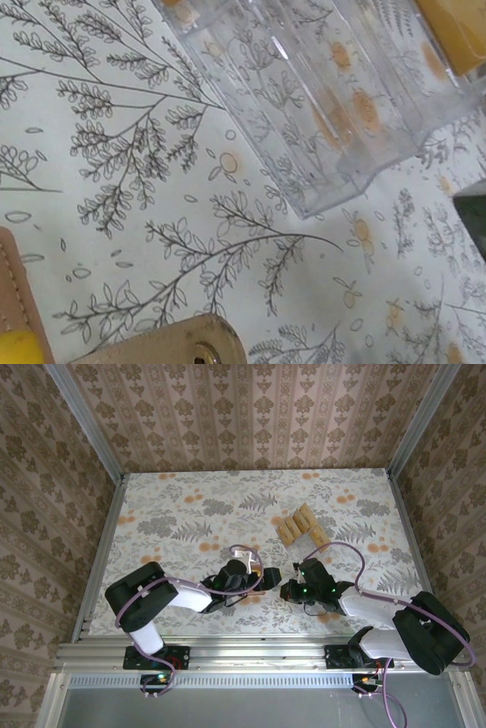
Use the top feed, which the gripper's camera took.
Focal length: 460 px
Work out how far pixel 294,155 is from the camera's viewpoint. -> 8.7 inches.
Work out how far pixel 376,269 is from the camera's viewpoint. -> 9.5 inches.
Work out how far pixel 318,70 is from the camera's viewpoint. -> 10.3 inches.
